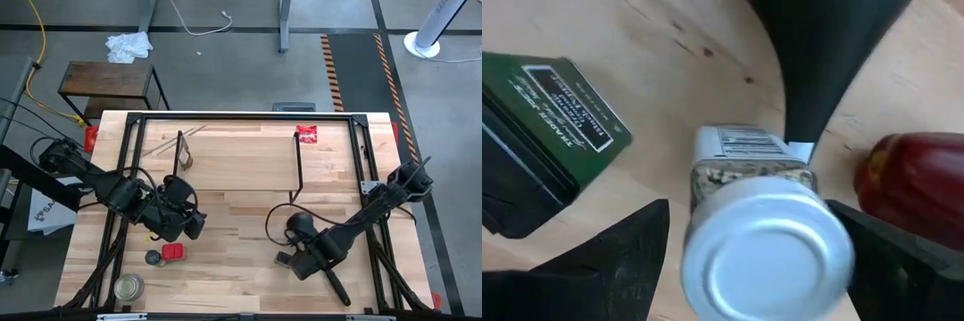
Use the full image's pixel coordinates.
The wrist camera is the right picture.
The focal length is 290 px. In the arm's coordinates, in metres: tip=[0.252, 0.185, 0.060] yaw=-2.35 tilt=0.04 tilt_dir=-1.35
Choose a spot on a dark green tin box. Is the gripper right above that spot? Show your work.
Dark green tin box: at (518, 125)
Spot straight below the gripper: (747, 211)
Error right in the image ≈ -0.073 m
Error up in the image ≈ 0.034 m
Image right, in the arm's axes = (cos(yaw), sin(yaw)) = (cos(-2.35), sin(-2.35)) = (-0.703, -0.711)
Image up, in the arm's axes = (-sin(yaw), cos(yaw)) = (0.711, -0.703)
Move = error right * image right + error up * image up = -0.073 * (-0.703, -0.711) + 0.034 * (0.711, -0.703) = (0.075, 0.028) m
Goal = tip + move = (0.252, 0.185) + (0.075, 0.028) = (0.327, 0.213) m
Distance to move = sqrt(0.075^2 + 0.028^2) = 0.080 m
Lined up (within 0.02 m)? 0.080 >= 0.02, so no
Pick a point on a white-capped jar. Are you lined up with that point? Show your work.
White-capped jar: at (763, 232)
Spot straight below the gripper: (747, 211)
Error right in the image ≈ -0.001 m
Error up in the image ≈ 0.016 m, after correcting for the viewing angle (in raw pixels, the point is below the landing spot)
Image right, in the arm's axes = (cos(yaw), sin(yaw)) = (cos(-2.35), sin(-2.35)) = (-0.703, -0.711)
Image up, in the arm's axes = (-sin(yaw), cos(yaw)) = (0.711, -0.703)
Move = error right * image right + error up * image up = -0.001 * (-0.703, -0.711) + 0.016 * (0.711, -0.703) = (0.012, -0.011) m
Goal = tip + move = (0.252, 0.185) + (0.012, -0.011) = (0.264, 0.174) m
Distance to move = sqrt(0.012^2 + (-0.011)^2) = 0.016 m
Lined up (within 0.02 m)? 0.016 < 0.02, so yes
